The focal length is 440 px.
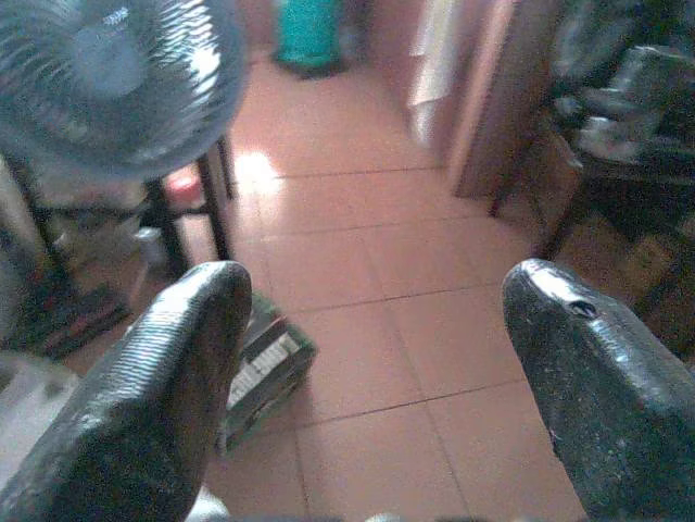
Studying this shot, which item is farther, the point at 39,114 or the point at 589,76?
the point at 589,76

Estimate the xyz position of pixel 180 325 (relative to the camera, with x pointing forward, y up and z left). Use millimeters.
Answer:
(67, -10, 26)

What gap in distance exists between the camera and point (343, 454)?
82.9 cm

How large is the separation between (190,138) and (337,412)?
0.614m

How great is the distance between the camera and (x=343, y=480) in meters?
0.799

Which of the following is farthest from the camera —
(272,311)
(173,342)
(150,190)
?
(272,311)

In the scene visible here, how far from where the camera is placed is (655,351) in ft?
0.209

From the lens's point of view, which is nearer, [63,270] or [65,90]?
[65,90]

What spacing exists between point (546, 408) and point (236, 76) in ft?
1.501

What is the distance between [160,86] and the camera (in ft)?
1.399

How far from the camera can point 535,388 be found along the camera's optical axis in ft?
0.286

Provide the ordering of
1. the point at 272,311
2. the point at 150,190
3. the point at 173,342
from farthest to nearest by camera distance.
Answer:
the point at 272,311 > the point at 150,190 > the point at 173,342

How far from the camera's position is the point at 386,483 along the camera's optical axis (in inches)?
31.47

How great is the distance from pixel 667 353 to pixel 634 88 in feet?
3.208

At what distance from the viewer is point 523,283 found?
3.60 inches

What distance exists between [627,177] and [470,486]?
66.8cm

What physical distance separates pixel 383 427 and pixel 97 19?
30.53 inches

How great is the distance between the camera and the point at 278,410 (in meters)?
0.871

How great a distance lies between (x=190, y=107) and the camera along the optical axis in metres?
0.449

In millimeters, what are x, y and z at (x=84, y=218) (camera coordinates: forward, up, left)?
(970, 94, 587)

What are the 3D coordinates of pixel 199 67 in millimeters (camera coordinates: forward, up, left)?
(437, 191, 150)

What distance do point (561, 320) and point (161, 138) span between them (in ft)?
1.512

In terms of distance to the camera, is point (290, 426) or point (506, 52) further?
point (506, 52)
